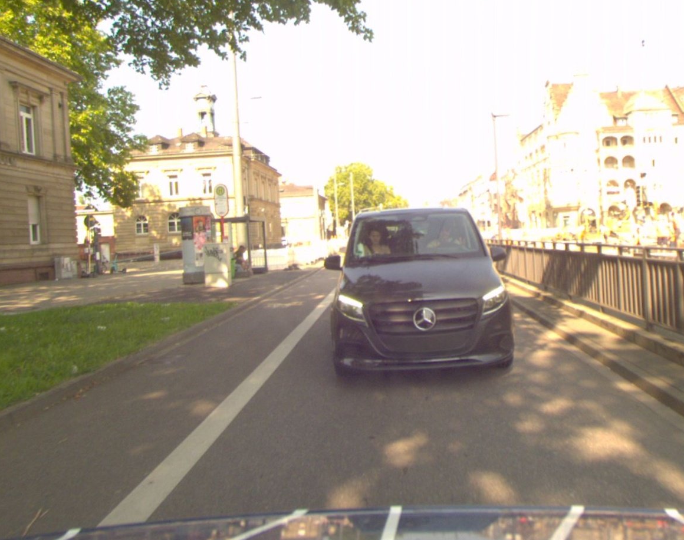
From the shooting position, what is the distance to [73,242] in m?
26.7

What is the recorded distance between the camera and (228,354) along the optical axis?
8.30m

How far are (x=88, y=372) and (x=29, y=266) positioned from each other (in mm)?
19050

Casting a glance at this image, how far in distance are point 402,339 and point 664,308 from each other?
109 inches

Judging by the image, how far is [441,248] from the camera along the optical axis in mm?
7239

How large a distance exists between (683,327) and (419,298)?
102 inches

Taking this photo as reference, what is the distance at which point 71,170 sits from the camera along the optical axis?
2660 centimetres

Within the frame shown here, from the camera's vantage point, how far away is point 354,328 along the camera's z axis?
17.4 feet

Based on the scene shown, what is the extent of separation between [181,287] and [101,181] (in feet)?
56.3

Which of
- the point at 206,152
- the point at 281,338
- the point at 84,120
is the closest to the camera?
the point at 281,338

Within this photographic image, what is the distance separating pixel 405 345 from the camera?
540 cm

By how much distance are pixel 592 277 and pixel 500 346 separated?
273 cm

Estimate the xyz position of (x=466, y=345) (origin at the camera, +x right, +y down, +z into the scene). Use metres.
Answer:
(1.29, 0.75, 5.34)

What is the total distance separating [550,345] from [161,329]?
6.64 m

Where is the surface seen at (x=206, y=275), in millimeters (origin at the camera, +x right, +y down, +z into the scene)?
(-4265, 136, 18098)

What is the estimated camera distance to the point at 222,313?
12.1 meters

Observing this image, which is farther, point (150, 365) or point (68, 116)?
point (68, 116)

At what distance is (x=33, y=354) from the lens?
28.3 ft

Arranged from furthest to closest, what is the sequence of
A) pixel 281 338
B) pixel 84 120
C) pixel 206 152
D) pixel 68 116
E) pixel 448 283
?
pixel 206 152 → pixel 84 120 → pixel 68 116 → pixel 281 338 → pixel 448 283

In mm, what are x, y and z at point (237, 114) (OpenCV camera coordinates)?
(-4880, -7587, 26416)

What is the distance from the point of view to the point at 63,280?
83.0ft

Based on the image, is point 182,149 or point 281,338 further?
point 182,149

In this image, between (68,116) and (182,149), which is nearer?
(68,116)
